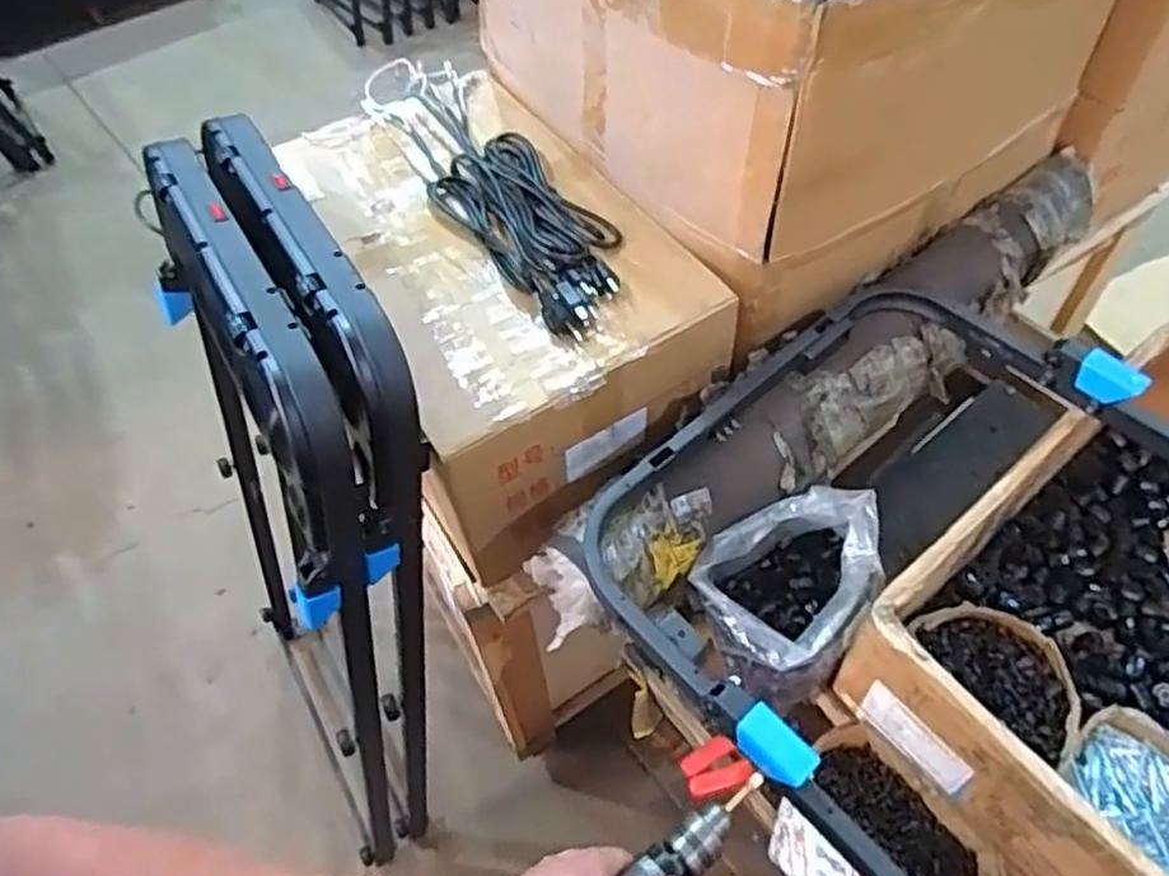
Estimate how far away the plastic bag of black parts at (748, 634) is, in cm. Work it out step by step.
Edges: (787, 497), (786, 710)
True size ≈ 21.1 cm
Size in pixels = √((787 - 786)² + (710 - 497)²) = 213 px
Focal length ≈ 820 px
Distance from the camera = focal length · true size / size in pixels = 820 · 21.1 / 213 = 81.2 cm
